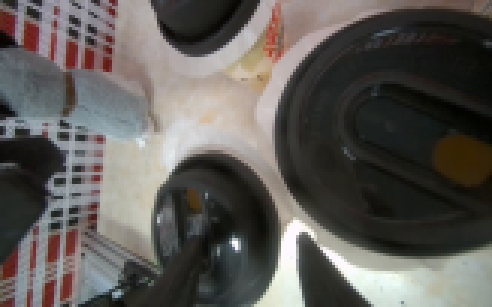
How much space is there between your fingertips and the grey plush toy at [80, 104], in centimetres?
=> About 39.6 centimeters.
